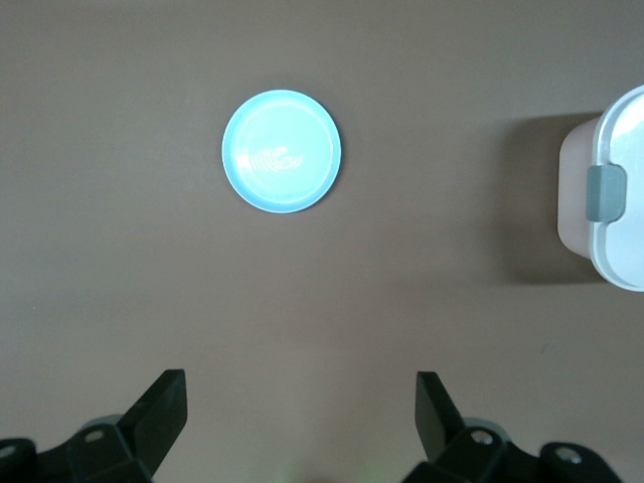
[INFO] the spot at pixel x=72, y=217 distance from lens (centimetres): 65.6
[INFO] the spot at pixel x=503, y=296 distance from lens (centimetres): 62.5
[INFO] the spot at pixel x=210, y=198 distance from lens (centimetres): 63.4
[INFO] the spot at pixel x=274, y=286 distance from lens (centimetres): 64.9
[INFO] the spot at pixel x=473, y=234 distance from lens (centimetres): 61.3
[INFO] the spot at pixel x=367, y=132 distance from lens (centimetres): 60.0
